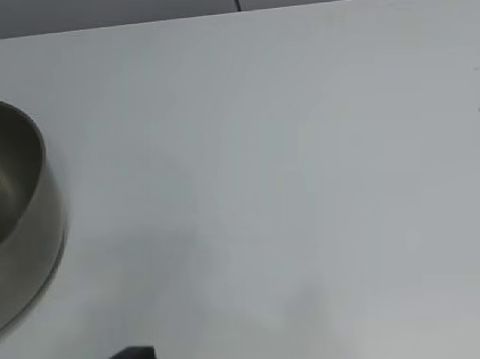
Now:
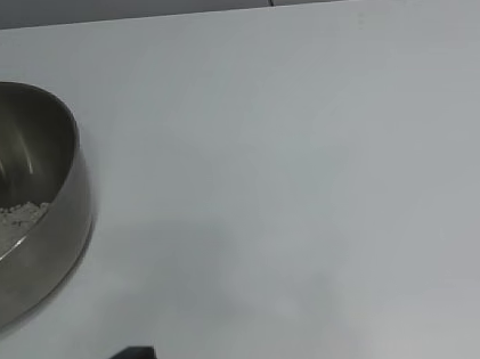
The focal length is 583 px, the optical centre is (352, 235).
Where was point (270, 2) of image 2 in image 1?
[238, 7]
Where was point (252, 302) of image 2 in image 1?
[232, 310]
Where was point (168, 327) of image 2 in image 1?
[146, 339]
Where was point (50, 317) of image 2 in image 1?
[24, 334]
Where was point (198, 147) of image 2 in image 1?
[170, 155]
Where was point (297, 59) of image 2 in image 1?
[266, 64]
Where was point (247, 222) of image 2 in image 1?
[224, 229]
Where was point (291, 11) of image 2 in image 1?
[259, 16]
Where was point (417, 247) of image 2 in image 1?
[396, 247]
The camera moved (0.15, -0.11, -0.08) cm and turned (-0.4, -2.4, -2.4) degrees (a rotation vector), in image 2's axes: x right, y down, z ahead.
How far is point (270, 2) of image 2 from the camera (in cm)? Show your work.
Same point in image 1: (238, 7)
Lens distortion: small
Without the rotation = (238, 7) rotated by (0.4, 2.4, 2.4) degrees = (273, 0)
Disparity in x = 273 - 270 = 3 px, too small to triangulate
Depth by eye ≈ 66.3 cm
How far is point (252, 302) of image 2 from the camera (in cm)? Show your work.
Same point in image 1: (232, 310)
Lens distortion: small
Without the rotation = (232, 310) rotated by (0.4, 2.4, 2.4) degrees = (254, 301)
Disparity in x = 254 - 252 = 2 px, too small to triangulate
Depth by eye ≈ 39.8 cm
